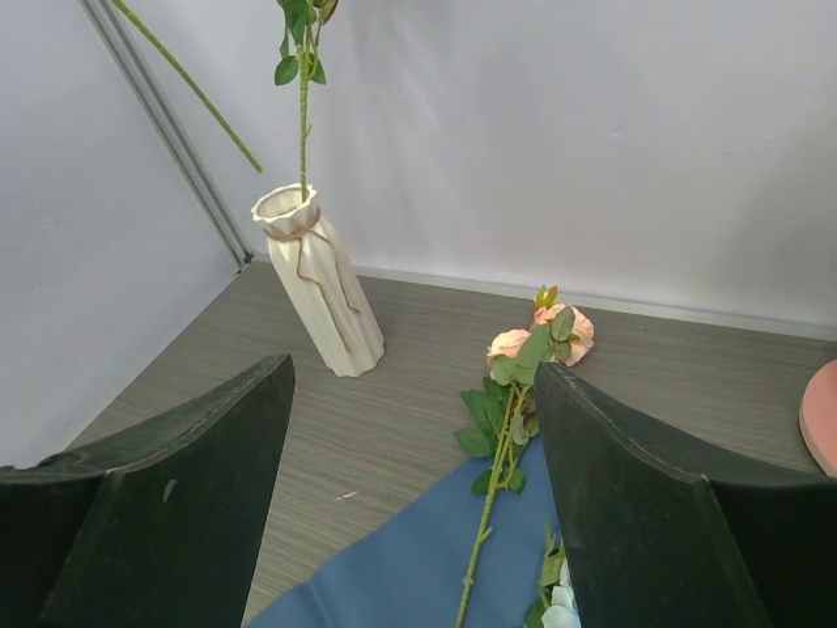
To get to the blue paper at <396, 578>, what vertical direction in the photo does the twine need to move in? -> down
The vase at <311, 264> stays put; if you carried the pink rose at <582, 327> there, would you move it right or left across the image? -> left
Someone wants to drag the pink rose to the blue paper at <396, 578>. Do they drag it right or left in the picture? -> left
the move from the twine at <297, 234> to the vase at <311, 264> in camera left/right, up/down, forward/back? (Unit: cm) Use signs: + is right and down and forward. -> (+1.1, +2.9, +1.8)
